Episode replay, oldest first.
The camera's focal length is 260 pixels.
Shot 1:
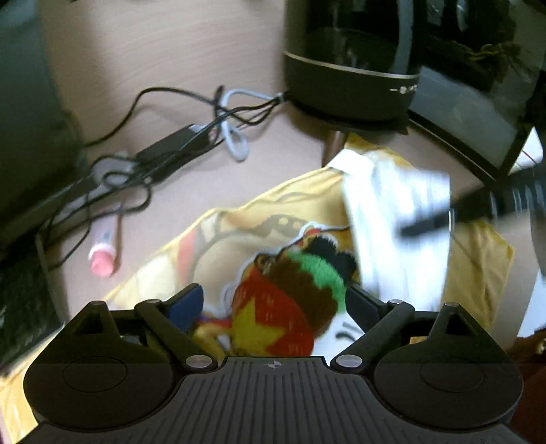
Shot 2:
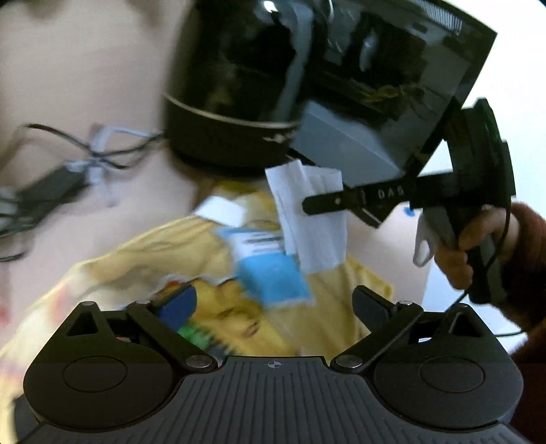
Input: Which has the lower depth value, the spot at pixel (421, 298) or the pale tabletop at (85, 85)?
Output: The pale tabletop at (85, 85).
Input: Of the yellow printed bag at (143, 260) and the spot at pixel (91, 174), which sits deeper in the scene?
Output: The spot at pixel (91, 174).
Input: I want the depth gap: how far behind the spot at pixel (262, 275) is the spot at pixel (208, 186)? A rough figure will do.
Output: About 84 mm.
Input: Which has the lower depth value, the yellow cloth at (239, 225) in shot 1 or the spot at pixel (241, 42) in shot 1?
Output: The yellow cloth at (239, 225) in shot 1.
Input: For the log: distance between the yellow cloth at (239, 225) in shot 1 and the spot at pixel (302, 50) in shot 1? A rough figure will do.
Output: About 230 mm.
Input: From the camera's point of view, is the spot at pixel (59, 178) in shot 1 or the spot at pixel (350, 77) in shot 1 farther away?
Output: The spot at pixel (350, 77) in shot 1.
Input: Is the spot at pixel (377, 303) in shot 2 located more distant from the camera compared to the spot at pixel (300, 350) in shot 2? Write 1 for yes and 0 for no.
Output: 0
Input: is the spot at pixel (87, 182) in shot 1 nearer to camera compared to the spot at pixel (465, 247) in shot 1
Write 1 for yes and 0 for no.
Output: 1
